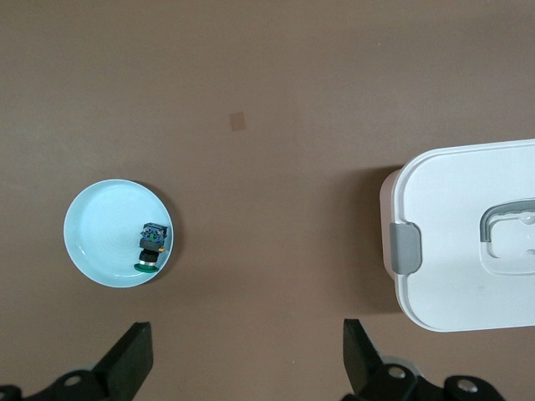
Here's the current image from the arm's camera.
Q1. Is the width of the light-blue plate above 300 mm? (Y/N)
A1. N

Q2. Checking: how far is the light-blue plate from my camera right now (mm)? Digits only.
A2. 554

